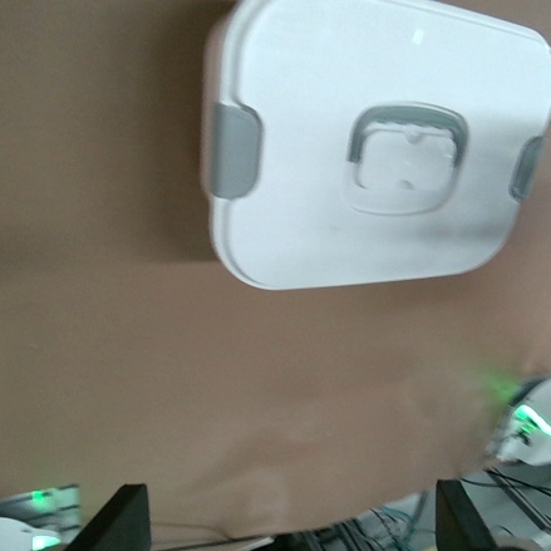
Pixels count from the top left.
**Say whether I should move up or down, in my camera's view, to point at the box @ (296, 200).**
Up

**Let me know the depth of the box @ (296, 200). Use centimeters.**
About 39.5 centimeters

